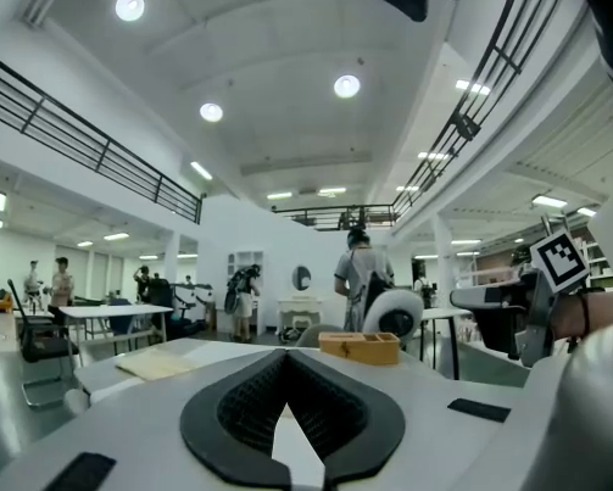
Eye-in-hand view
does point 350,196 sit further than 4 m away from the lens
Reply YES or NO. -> YES.
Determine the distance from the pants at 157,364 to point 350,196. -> Approx. 9.54 m.
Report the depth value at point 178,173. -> Approx. 4.32 m.
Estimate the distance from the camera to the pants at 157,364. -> Approx. 0.45 m.
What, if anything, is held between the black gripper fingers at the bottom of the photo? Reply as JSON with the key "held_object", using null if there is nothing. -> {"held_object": null}
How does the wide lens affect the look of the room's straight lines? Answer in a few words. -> They look curved, as with a fisheye lens.
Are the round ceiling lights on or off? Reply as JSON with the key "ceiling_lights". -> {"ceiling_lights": "on"}
